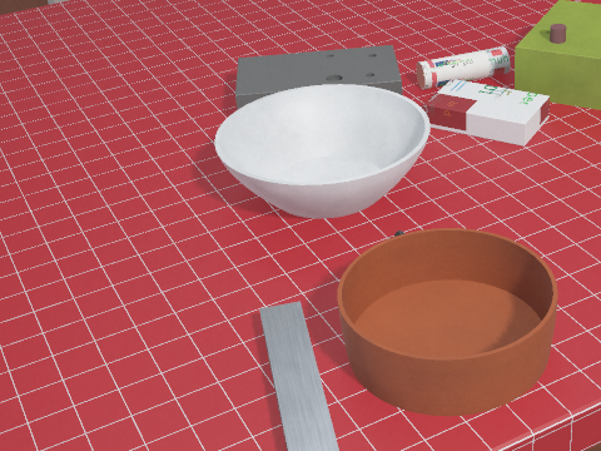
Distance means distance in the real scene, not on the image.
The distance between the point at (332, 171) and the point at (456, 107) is 10.3 cm.
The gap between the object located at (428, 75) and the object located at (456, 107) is 1.9 cm.
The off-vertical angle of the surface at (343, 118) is 36°.
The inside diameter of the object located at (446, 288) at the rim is 10.3 cm.
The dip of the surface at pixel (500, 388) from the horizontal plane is 84°.
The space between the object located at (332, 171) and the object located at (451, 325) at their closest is 5.7 cm.
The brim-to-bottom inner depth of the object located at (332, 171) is 3.9 cm.
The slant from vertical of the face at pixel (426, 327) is 90°.
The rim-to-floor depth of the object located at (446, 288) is 3.1 cm.
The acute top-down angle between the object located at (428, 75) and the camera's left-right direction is 14°.
